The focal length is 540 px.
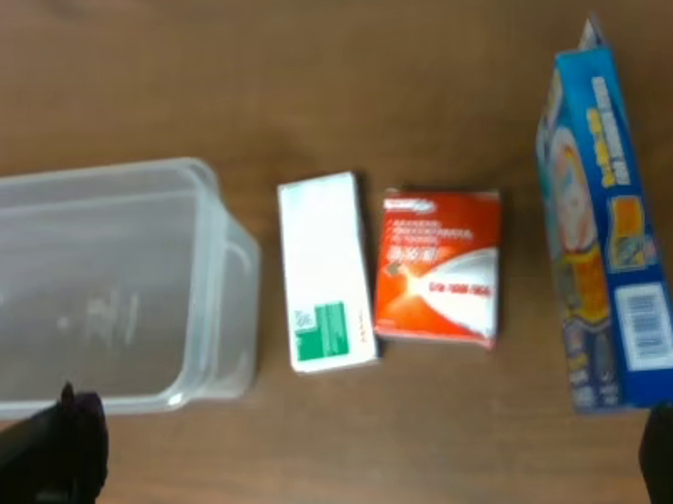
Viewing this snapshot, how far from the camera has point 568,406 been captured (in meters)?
0.303

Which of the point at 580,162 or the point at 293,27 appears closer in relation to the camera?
the point at 580,162

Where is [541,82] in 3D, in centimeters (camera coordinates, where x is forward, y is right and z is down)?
(36.7, 14.4, -11.9)

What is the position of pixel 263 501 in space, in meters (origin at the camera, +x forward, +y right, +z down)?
(0.331, -0.043, 0.150)

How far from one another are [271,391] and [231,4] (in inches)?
12.62

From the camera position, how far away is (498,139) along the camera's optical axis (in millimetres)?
362

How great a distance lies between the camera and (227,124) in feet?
1.382

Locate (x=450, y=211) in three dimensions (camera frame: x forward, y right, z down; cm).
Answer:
(32.2, 6.9, -2.5)

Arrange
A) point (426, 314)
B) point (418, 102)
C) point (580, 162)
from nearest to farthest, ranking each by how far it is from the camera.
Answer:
point (580, 162) < point (426, 314) < point (418, 102)

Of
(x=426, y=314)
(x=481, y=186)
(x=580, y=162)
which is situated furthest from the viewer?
(x=481, y=186)

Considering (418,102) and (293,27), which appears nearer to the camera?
(418,102)

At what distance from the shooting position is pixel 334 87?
0.408 m

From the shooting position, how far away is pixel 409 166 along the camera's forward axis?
14.66 inches

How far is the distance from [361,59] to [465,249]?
7.23 inches

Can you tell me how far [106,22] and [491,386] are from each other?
0.443m

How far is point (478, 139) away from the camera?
0.366 metres

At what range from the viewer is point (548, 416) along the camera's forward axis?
30.4 cm

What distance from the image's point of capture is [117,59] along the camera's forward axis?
47.0 cm

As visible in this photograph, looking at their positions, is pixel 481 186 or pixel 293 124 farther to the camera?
pixel 293 124

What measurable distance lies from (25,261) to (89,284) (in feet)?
0.204

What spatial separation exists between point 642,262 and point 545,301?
110 millimetres

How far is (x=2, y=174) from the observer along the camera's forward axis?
462 mm

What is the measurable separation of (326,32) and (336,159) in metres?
0.113
